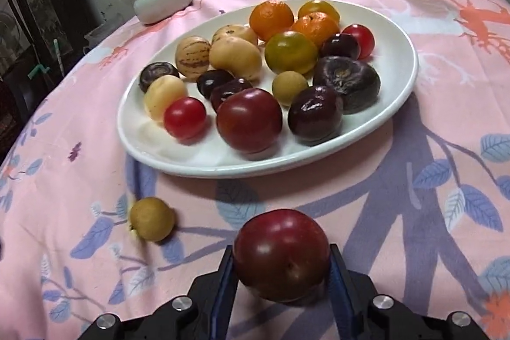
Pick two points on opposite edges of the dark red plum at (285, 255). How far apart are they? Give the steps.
True span ≈ 4.0 cm
Opposite edges: (233, 260), (330, 252)
Apparent span = sqrt((330 - 233)^2 + (260 - 252)^2) = 97 px
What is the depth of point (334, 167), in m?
0.160
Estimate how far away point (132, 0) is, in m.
1.037
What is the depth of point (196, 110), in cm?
17.6
